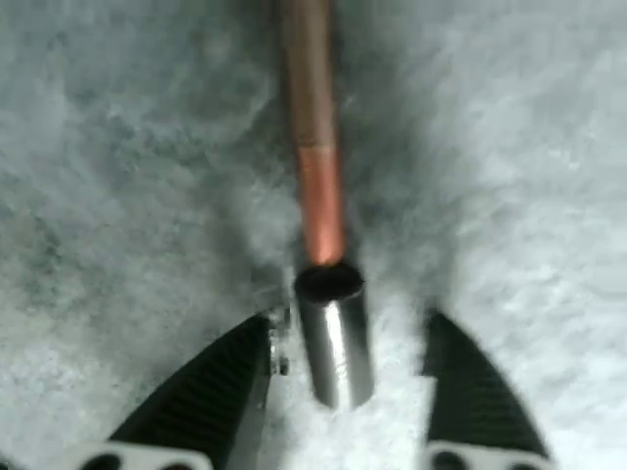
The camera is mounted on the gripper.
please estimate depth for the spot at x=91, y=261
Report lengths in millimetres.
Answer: approx. 116 millimeters
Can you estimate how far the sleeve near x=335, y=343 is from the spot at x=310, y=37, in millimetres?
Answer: approx. 70 millimeters
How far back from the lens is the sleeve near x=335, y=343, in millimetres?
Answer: approx. 111 millimeters
